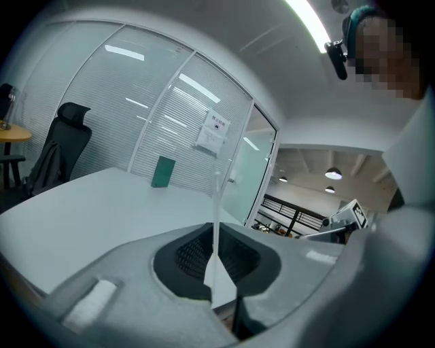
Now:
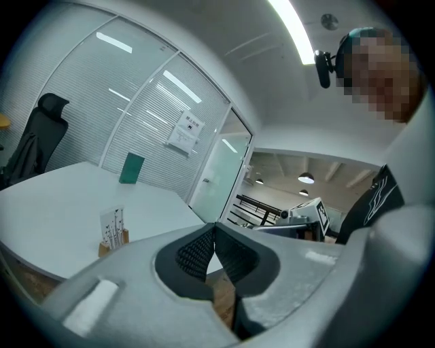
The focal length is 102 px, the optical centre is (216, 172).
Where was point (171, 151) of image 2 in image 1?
[200, 153]
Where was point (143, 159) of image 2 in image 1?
[174, 162]
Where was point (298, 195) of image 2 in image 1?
[323, 192]
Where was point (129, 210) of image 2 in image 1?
[169, 217]
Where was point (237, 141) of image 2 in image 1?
[261, 138]
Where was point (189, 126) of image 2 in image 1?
[216, 126]
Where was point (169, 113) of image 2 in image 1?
[195, 114]
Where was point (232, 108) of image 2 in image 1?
[254, 104]
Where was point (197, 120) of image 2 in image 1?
[223, 119]
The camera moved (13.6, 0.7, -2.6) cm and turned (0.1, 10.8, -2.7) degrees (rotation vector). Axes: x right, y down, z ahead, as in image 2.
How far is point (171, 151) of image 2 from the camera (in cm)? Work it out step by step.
In image 1: (200, 153)
Lens distortion: small
With the camera's turn undone = (200, 153) rotated by (-0.1, -10.8, 2.7) degrees = (180, 151)
Disparity in x = 180 - 171 = 9 px, too small to triangulate
Depth ≈ 114.3 cm
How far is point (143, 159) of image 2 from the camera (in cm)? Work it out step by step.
In image 1: (174, 162)
Lens distortion: too large to triangulate
Depth ≈ 81.5 cm
